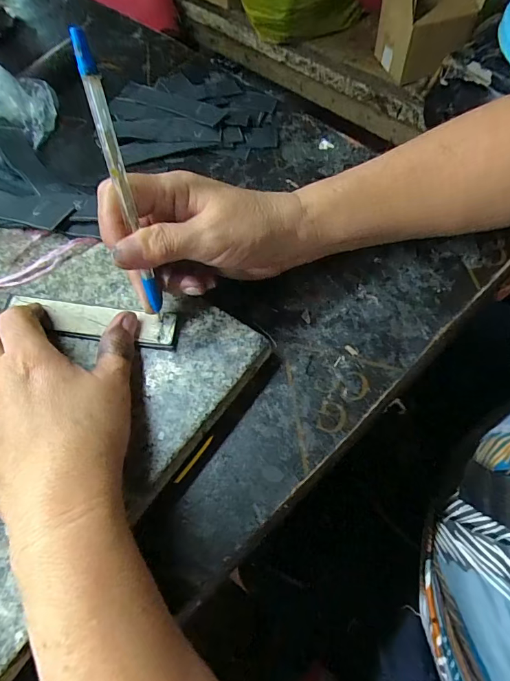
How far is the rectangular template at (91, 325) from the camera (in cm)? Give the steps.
Opposite edges: (8, 306), (176, 326)
True size parallel to the image plane ≈ 11.4 cm
Apparent size = √((176 - 8)² + (326 - 306)²) = 169 px
Focal length ≈ 400 px
Distance from the camera = focal length × true size / apparent size = 400 × 11.4 / 169 = 27.0 cm
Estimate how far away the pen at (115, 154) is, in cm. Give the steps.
Opposite edges: (75, 25), (158, 313)
True size parallel to the image plane ≈ 15.9 cm
Apparent size = √((158 - 75)² + (313 - 25)²) = 300 px
Distance from the camera = focal length × true size / apparent size = 400 × 15.9 / 300 = 21.2 cm
